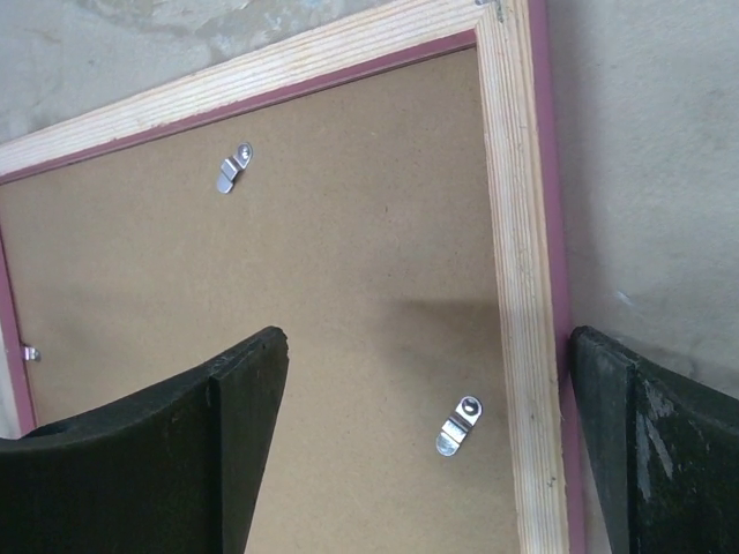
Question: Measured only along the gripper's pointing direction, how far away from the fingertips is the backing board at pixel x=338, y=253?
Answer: about 0.041 m

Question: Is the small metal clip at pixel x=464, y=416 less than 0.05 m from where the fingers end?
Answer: yes

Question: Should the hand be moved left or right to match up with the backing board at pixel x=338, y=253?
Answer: left

